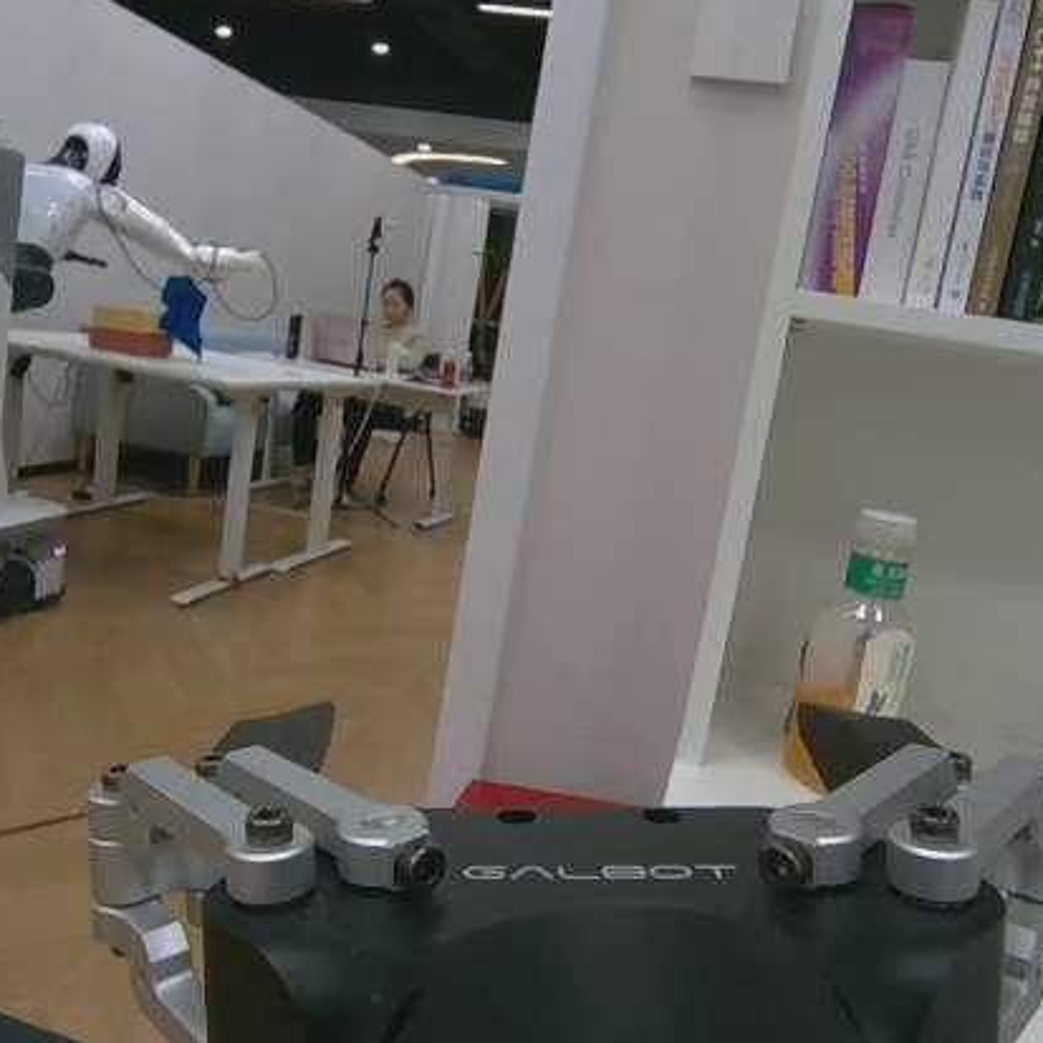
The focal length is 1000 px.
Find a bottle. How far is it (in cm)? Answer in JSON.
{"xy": [857, 650], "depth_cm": 68.3}
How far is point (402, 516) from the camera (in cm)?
487.8
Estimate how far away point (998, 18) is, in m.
0.657
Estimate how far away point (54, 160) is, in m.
2.953
